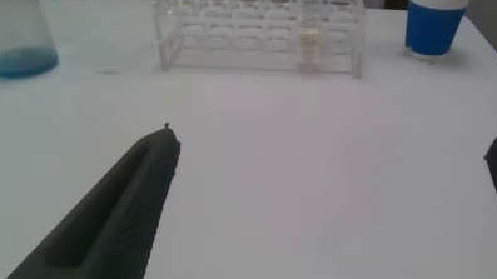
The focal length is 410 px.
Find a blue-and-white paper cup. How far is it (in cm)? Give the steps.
Pixel: (436, 3)
Opposite edges: (408, 13), (461, 16)
Apparent size = sqrt((461 - 408)^2 + (16 - 13)^2) = 53 px
Physical size ≈ 6.2 cm
Distance = focal length * physical size / apparent size = 410 * 6.2 / 53 = 48.0 cm
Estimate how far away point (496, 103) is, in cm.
44.9
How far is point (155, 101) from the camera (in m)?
0.43
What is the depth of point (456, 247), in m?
0.29
